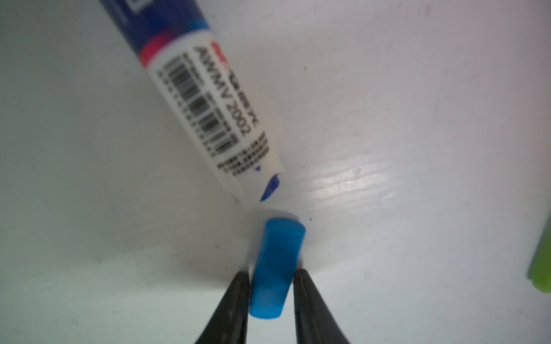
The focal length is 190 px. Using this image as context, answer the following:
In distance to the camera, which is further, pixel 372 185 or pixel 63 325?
pixel 63 325

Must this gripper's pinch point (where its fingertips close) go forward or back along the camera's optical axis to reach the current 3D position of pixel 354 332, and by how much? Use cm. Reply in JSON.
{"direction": "forward", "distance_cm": 1.9}

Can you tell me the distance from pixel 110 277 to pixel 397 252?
132mm

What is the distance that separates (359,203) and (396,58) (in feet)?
0.157

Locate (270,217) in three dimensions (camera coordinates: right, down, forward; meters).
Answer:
(-0.001, 0.018, 0.080)

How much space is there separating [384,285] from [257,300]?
0.210ft

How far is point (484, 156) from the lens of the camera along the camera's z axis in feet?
0.227

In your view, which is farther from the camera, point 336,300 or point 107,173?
point 336,300

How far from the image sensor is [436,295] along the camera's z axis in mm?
102

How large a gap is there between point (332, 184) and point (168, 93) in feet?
0.193

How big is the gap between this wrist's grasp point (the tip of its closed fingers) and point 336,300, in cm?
3.7

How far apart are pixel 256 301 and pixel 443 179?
9.1 cm

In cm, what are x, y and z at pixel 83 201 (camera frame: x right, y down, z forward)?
(-7.1, 1.1, 7.1)

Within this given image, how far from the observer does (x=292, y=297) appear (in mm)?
101

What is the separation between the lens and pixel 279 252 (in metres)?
0.082

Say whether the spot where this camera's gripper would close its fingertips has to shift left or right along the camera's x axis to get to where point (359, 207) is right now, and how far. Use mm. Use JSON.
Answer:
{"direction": "right", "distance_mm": 34}

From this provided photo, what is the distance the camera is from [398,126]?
0.210ft

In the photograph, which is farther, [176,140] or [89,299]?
[89,299]

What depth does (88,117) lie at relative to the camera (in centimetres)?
5.9

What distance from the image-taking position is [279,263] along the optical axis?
83mm

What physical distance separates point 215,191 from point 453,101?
8.5cm

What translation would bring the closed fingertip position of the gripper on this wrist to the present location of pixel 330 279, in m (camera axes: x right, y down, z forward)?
(0.028, 0.001, 0.001)

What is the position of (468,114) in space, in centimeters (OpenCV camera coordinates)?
(6.4, -1.7, 6.3)

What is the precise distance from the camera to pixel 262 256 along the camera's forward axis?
0.271 ft

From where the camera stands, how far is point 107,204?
7.3 centimetres
